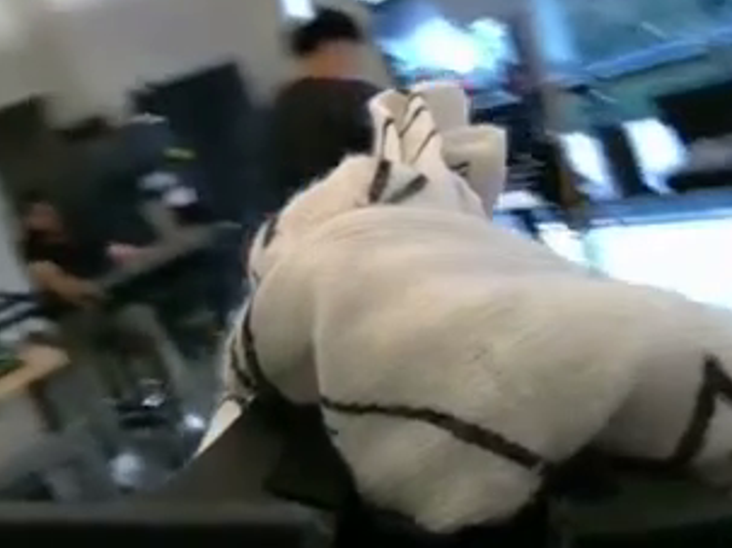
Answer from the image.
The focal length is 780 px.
Which has the lower depth value, point (641, 452) or point (187, 546)?
Answer: Point (187, 546)
Which has the lower depth value, point (170, 457) or point (460, 527)?
Answer: Point (460, 527)
From the camera's point of view, is point (544, 409) more than 1.4 inches away? Write 1 for yes and 0 for no.
Answer: 1
How much distance separates the camera from point (520, 452)?
Answer: 2.6 inches
